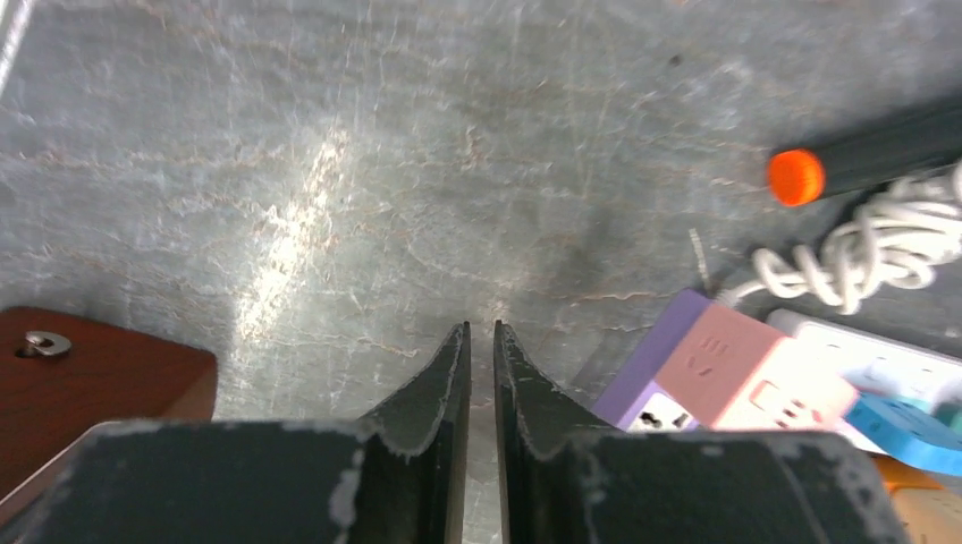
Is the pink cube-shaped block at 743,376 to the left or right of the small white power strip at 893,368 in the image?
left
Advancing 10 cm: do the gripper fingertips pass the small white power strip at 893,368? True or false?
True.
